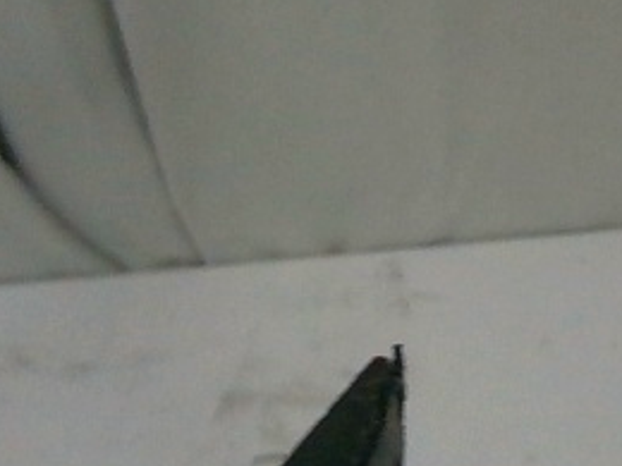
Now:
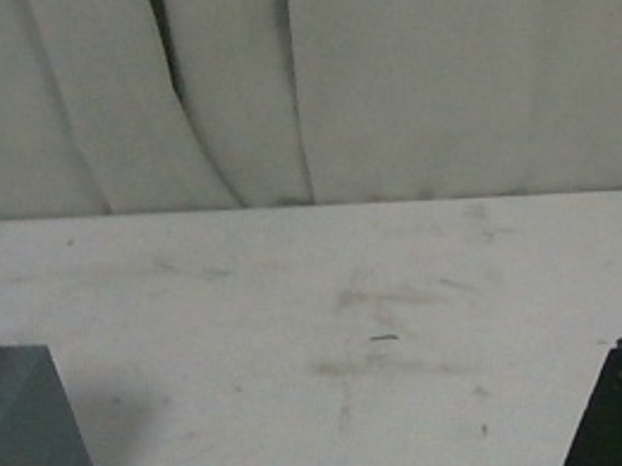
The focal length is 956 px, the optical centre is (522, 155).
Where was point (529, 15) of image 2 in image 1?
[433, 53]
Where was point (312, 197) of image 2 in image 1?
[199, 257]
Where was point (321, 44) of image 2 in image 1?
[177, 98]
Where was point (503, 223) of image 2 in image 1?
[423, 285]
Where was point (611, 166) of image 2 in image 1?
[549, 211]
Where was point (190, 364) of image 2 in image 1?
out of view
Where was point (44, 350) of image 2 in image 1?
out of view
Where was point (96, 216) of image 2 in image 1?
out of view
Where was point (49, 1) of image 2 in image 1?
out of view
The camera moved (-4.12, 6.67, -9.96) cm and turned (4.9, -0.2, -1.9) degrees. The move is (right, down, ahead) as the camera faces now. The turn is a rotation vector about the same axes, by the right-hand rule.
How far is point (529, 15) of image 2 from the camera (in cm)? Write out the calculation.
Match in image 1: (433, 53)
Lens distortion: small
Without the rotation = (433, 53) rotated by (-4.9, 0.2, 1.9) degrees = (439, 132)
Disparity in y = 132 - 15 = 117 px
Pixels from centre = 132 - 155 = -23 px
Depth = (focal length × move down - pixels from centre × move ahead) / disparity = (956 × 6.67 - (-23) × (-9.96)) / 117 = (6376.52 - 229.08) / 117 = 6147.44 / 117 = 52.5 cm
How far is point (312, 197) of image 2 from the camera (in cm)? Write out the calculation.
Match in image 1: (199, 257)
Lens distortion: small
Without the rotation = (199, 257) rotated by (-4.9, 0.2, 1.9) degrees = (194, 330)
Disparity in y = 330 - 197 = 133 px
Pixels from centre = 330 - 155 = 175 px
Depth = (focal length × move down - pixels from centre × move ahead) / disparity = (956 × 6.67 - 175 × (-9.96)) / 133 = (6376.52 - (-1743)) / 133 = 8119.52 / 133 = 61.0 cm
